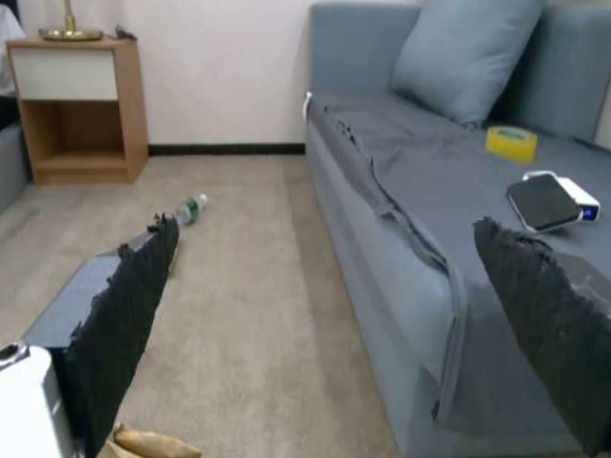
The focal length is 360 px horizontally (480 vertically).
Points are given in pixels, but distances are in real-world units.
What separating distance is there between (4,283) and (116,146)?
0.826m

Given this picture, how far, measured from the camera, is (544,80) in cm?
113.4

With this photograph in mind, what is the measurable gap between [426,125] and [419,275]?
705mm

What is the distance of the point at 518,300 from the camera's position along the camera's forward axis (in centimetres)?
10.4

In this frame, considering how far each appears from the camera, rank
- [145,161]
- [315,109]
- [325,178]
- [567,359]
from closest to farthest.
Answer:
[567,359], [325,178], [315,109], [145,161]

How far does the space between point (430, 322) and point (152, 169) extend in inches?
60.87

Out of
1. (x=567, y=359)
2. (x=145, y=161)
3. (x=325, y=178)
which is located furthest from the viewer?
(x=145, y=161)

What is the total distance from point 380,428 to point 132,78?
1.532 meters

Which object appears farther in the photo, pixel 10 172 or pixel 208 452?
pixel 10 172

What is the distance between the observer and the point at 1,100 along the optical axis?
1362 mm

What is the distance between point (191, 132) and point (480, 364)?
5.518 feet

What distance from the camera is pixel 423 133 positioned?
1058 millimetres

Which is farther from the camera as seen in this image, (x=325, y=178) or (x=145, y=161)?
(x=145, y=161)

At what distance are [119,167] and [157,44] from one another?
0.512 meters

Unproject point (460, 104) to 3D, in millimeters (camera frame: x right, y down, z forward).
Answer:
(502, -303, 1173)

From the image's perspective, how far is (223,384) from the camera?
2.524 feet

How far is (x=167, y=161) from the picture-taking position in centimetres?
179.5

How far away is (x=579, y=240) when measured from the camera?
1.964ft

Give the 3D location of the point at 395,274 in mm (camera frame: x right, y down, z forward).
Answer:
(148, 57, 596)

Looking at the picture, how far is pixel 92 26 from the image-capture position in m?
1.662

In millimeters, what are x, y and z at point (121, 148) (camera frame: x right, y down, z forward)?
(-865, -285, 1668)

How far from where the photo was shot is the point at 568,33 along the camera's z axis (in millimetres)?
1062

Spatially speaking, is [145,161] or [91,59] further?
[145,161]
